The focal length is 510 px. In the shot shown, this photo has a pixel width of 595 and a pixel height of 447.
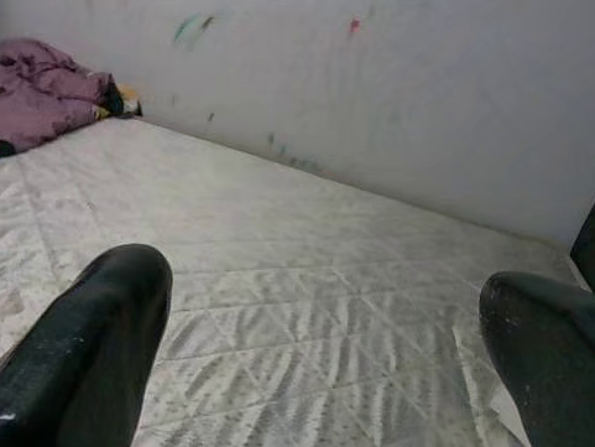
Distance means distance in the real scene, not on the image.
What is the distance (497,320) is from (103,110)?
4.714ft

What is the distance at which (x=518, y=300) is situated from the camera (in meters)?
0.087

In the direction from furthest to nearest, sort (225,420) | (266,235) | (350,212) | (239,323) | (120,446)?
(350,212)
(266,235)
(239,323)
(225,420)
(120,446)

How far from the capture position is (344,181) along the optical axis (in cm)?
139.0

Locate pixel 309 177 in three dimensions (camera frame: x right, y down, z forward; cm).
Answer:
(3.1, -12.3, 135.6)

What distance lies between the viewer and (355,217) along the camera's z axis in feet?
3.877

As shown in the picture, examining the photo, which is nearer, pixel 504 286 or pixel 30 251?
pixel 504 286

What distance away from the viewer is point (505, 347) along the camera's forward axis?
93mm

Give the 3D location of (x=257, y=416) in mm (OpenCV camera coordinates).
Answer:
(-47, 226, 576)

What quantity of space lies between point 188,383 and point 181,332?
0.095 meters

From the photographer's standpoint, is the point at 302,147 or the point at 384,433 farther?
the point at 302,147

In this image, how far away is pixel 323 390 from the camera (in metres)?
0.643

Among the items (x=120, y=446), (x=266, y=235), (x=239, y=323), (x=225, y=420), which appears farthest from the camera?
(x=266, y=235)

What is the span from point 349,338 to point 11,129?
0.879m

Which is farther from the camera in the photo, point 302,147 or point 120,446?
point 302,147

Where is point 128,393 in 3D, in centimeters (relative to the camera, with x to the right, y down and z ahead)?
(-2.8, 2.8, 8.0)

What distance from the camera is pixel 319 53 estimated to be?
1.300 meters

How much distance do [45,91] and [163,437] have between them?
1.153 meters

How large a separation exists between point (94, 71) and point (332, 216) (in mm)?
851

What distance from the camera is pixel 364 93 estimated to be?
1.304 m

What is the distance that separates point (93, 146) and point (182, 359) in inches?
29.80

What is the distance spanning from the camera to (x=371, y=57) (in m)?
1.271

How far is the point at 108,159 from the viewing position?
1.155 m
